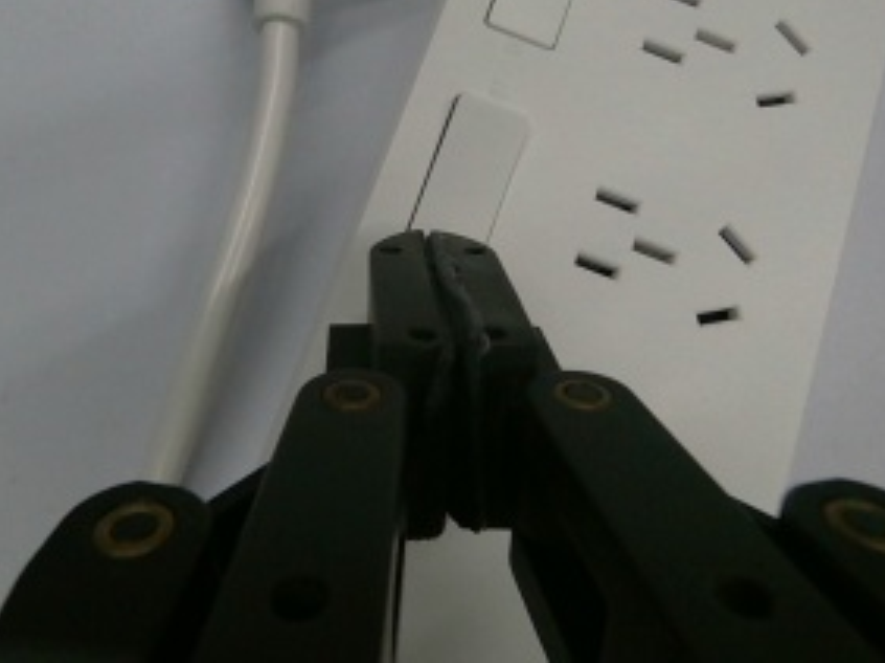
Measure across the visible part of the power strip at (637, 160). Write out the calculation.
Actual size ~ 8.1 cm
Edge pixels: (408, 106), (847, 211)
Apparent size = sqrt((847 - 408)**2 + (211 - 106)**2) = 451 px
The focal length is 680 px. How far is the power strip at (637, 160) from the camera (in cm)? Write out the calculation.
Depth = focal length * actual size / apparent size = 680 * 8.1 / 451 = 12.2 cm
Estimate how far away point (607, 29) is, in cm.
12.3
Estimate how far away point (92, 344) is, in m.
0.131
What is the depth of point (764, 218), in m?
0.120
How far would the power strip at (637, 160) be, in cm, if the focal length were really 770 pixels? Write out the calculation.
Depth = focal length * actual size / apparent size = 770 * 8.1 / 451 = 13.8 cm
